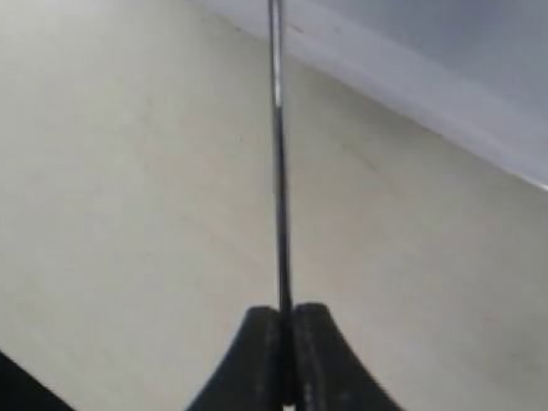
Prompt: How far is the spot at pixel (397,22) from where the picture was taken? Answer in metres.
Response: 0.191

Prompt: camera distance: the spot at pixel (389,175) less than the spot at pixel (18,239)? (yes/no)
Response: Yes

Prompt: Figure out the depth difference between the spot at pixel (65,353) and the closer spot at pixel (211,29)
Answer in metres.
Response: 0.039

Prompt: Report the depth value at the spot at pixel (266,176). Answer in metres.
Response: 0.215

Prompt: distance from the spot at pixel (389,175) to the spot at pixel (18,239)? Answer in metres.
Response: 0.154

